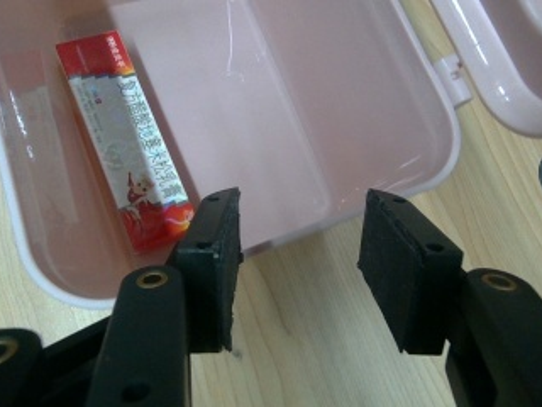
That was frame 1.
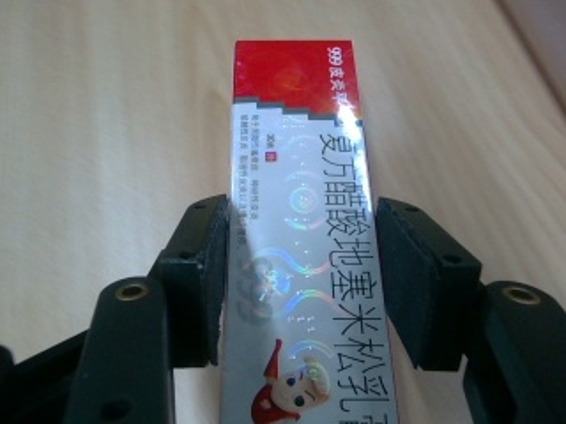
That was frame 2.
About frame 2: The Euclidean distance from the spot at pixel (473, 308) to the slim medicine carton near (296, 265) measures 1.4 in.
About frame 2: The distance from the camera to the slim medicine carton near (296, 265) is 3.3 in.
